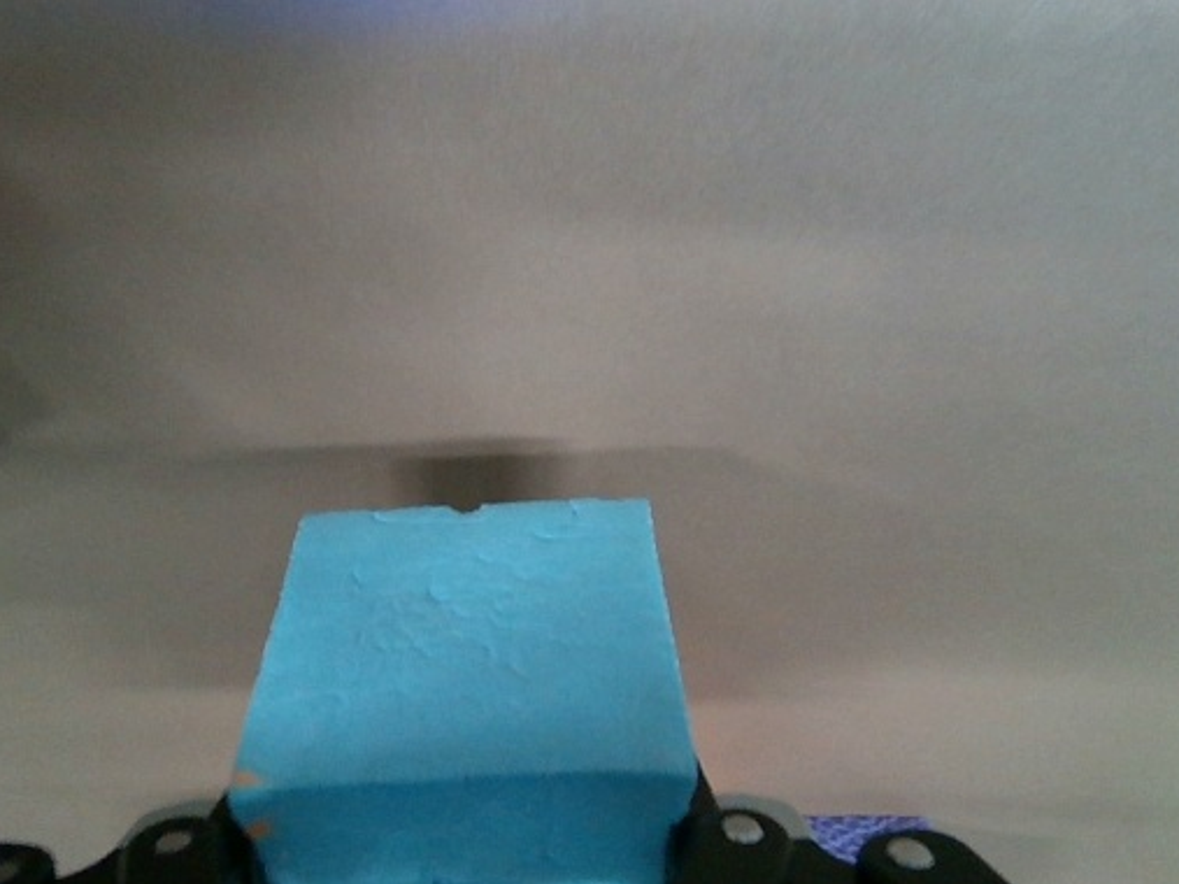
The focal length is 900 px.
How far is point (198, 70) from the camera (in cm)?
15.5
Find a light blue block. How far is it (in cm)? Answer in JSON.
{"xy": [470, 754], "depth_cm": 11.8}
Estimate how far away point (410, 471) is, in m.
0.20
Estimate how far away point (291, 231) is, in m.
0.17
